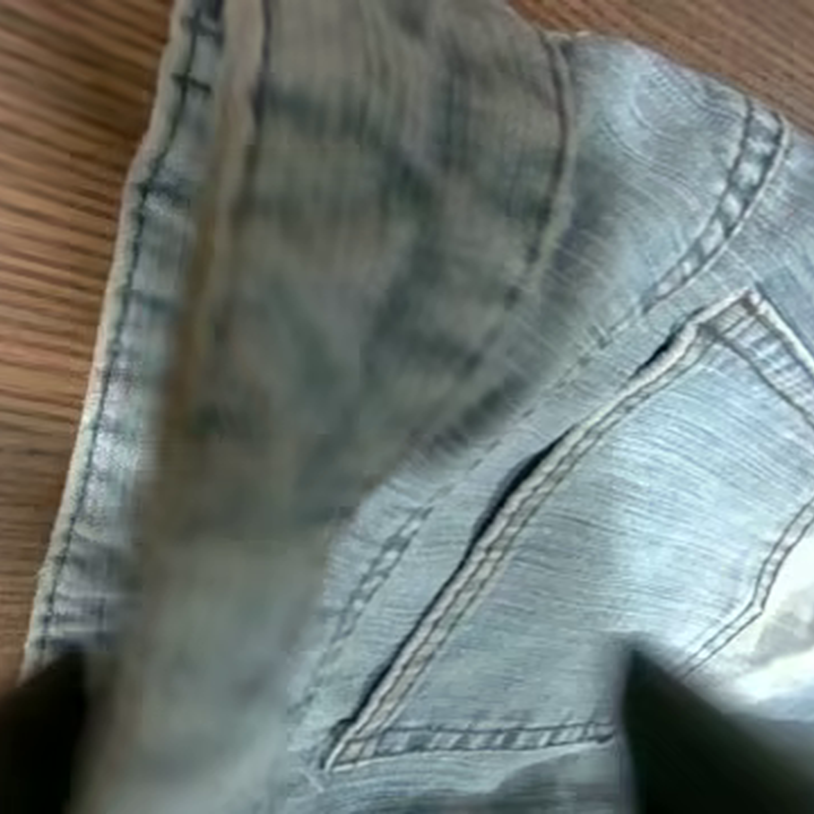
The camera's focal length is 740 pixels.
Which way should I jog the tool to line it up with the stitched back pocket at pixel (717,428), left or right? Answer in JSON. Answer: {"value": "right"}
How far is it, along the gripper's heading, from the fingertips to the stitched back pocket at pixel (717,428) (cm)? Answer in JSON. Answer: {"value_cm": 9.0}
